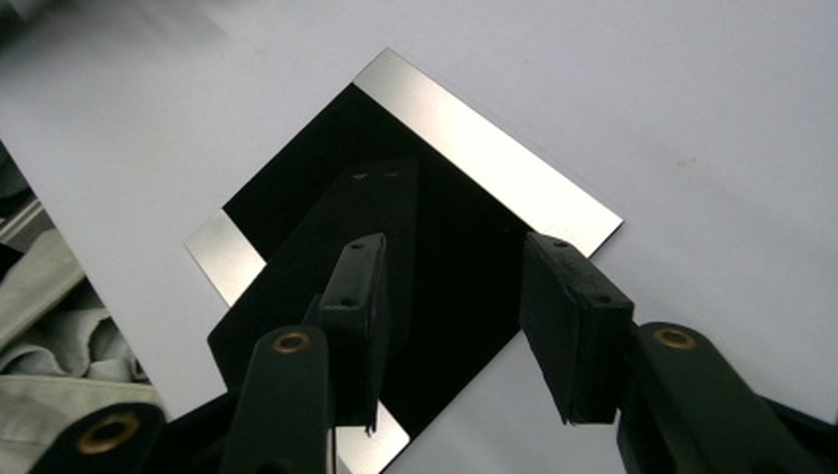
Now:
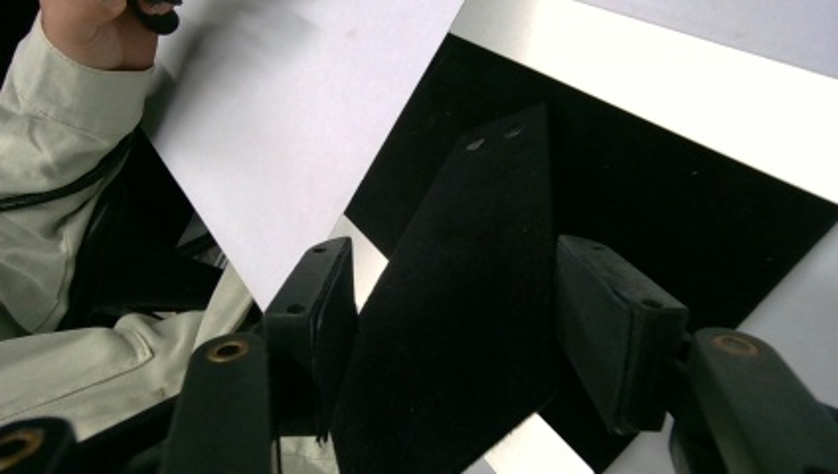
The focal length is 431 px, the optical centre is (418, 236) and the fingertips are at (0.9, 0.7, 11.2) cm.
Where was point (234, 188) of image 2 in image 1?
[87, 159]
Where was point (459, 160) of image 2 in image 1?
[345, 185]
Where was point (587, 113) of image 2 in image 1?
[445, 174]
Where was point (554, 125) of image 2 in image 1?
[421, 176]
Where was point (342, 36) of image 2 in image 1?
[251, 51]
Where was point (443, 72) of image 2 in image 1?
[341, 112]
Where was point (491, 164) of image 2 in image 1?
[372, 193]
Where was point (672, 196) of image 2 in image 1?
[490, 243]
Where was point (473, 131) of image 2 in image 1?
[359, 164]
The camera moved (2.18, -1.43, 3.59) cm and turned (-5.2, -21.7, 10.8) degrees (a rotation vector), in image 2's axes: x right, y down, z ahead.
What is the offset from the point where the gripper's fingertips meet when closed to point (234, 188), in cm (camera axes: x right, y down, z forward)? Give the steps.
In image 1: (87, 159)
Lens distortion: small
Corrected for the turn = (87, 159) rotated by (5.2, 21.7, -10.8) degrees = (283, 175)
Parallax in x = 283 - 234 = 49 px
Pixels from centre = 283 - 418 = -135 px
Depth = (focal length × move right - pixels from centre × move ahead) / parallax = (431 × 2.18 - (-135) × 3.59) / 49 = (939.58 - (-484.65)) / 49 = 1424.23 / 49 = 29.1 cm
Right of the camera = (x - centre x) × depth / focal length = (234 - 418) × 29.1 / 431 = -12.4 cm
Down from the camera = (y - centre y) × depth / focal length = (188 - 236) × 29.1 / 431 = -3.2 cm
Offset = (right, down, depth) - fingertips = (-12.4, -3.2, 29.1) - (0.9, 0.7, 11.2) = (-13.3, -3.9, 17.9) cm
Would the fingertips close on that exact spot? no
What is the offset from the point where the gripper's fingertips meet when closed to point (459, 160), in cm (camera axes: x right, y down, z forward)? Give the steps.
In image 1: (345, 185)
Lens distortion: small
Corrected for the turn = (345, 185) rotated by (5.2, 21.7, -10.8) degrees = (497, 144)
Parallax in x = 497 - 459 = 38 px
Pixels from centre = 497 - 418 = 79 px
Depth = (focal length × move right - pixels from centre × move ahead) / parallax = (431 × 2.18 - 79 × 3.59) / 38 = (939.58 - 283.61) / 38 = 655.97 / 38 = 17.3 cm
Right of the camera = (x - centre x) × depth / focal length = (459 - 418) × 17.3 / 431 = 1.6 cm
Down from the camera = (y - centre y) × depth / focal length = (160 - 236) × 17.3 / 431 = -3.1 cm
Offset = (right, down, depth) - fingertips = (1.6, -3.1, 17.3) - (0.9, 0.7, 11.2) = (0.7, -3.8, 6.1) cm
Would the fingertips close on that exact spot? no
